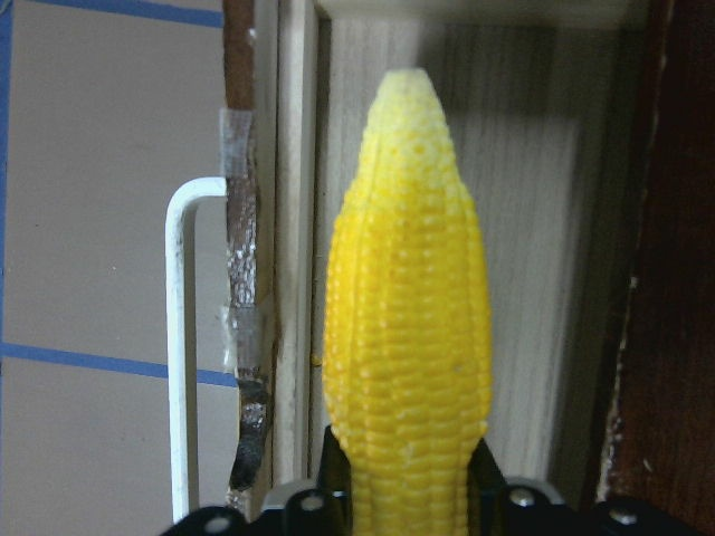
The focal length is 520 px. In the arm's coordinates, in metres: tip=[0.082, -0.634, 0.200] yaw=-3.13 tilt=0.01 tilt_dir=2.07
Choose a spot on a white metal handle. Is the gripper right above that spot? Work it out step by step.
White metal handle: at (184, 201)
Where the gripper would land: (400, 455)
Gap right in the image ≈ -0.078 m
Gap up in the image ≈ 0.080 m
Image right, in the arm's axes = (cos(yaw), sin(yaw)) = (cos(-3.13), sin(-3.13)) = (-1.000, -0.012)
Image up, in the arm's axes = (-sin(yaw), cos(yaw)) = (0.012, -1.000)
Move = gap right * image right + gap up * image up = -0.078 * (-1.000, -0.012) + 0.080 * (0.012, -1.000) = (0.079, -0.079) m
Goal = tip + move = (0.082, -0.634) + (0.079, -0.079) = (0.161, -0.713) m
Length of the move = sqrt(0.079^2 + (-0.079)^2) = 0.112 m
Lined up (within 0.02 m)? 0.112 >= 0.02, so no
